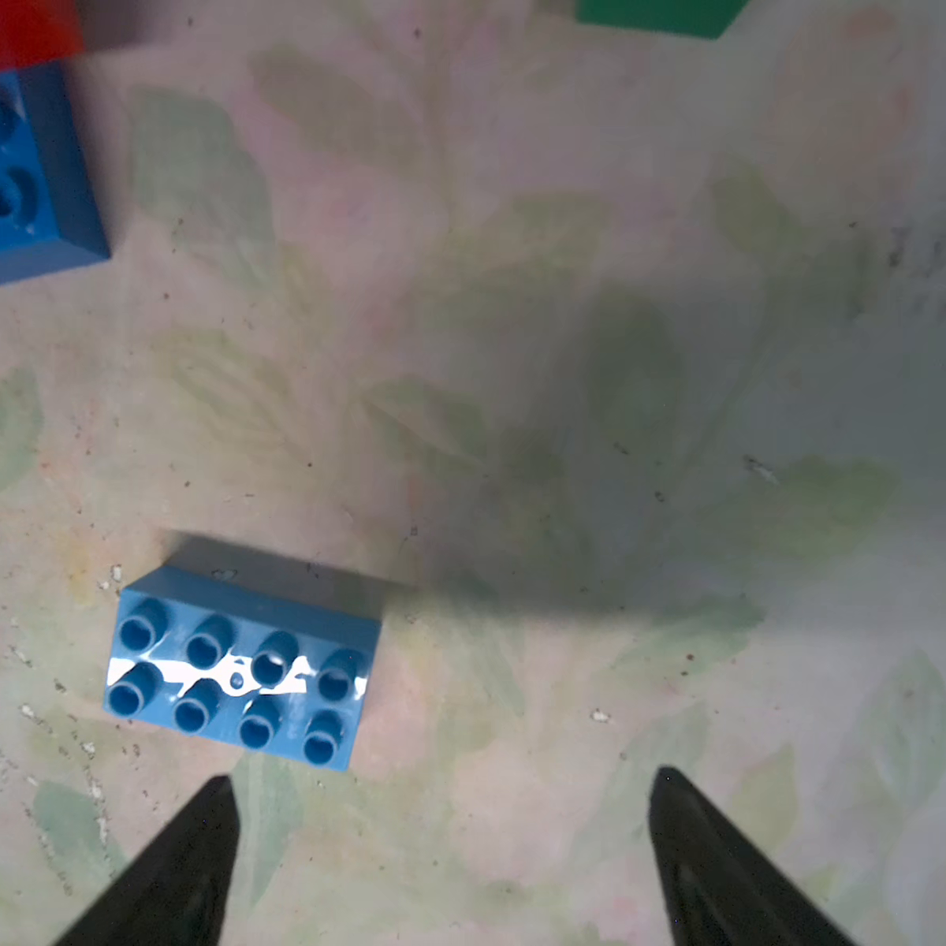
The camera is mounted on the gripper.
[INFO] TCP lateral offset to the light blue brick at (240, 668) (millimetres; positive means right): -49
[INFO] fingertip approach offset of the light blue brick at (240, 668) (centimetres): 3.8
